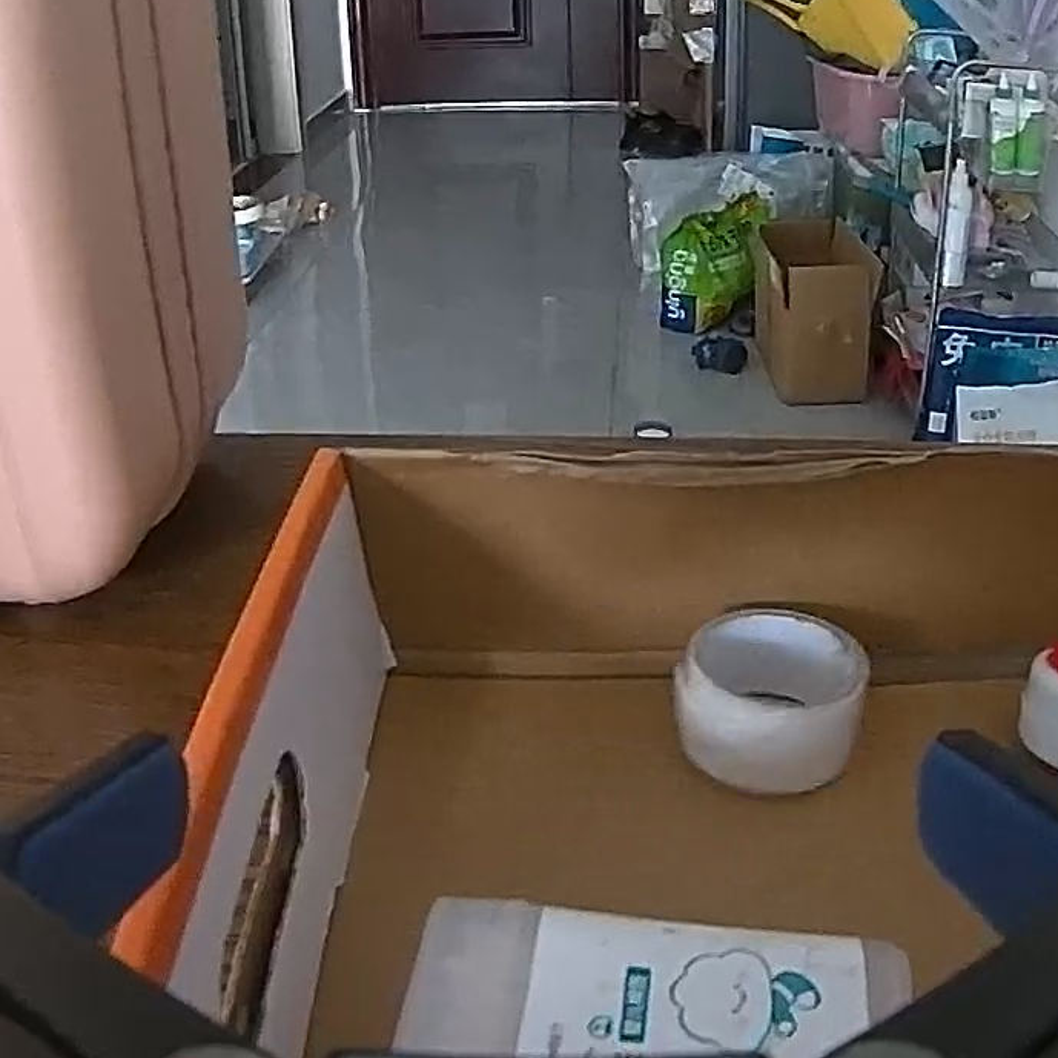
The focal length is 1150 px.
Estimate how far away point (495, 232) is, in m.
3.183
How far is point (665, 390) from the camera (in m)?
2.289
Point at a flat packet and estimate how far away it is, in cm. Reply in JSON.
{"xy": [656, 991], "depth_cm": 17.3}
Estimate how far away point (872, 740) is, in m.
0.285
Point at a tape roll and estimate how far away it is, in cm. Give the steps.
Position in the image: (773, 696)
Opposite edges: (673, 702), (863, 702)
Size in the image = 863 - 673 = 190 px
Actual size ~ 4.7 cm
Distance = focal length * actual size / size in the image = 1150 * 4.7 / 190 = 28.4 cm
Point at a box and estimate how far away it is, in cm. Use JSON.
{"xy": [889, 550], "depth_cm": 29.2}
